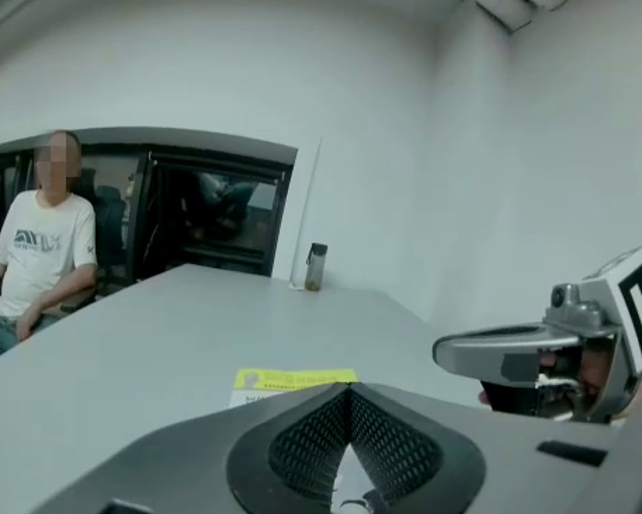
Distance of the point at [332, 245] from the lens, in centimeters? 101.6 cm
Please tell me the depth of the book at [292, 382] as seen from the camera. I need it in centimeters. 28.7 cm
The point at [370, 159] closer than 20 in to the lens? no
